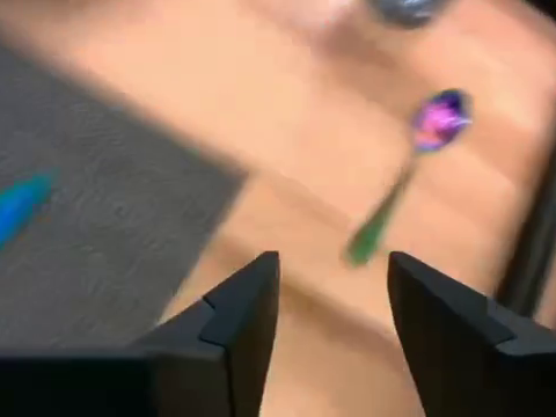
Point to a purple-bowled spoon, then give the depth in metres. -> (410,174), 0.26 meters
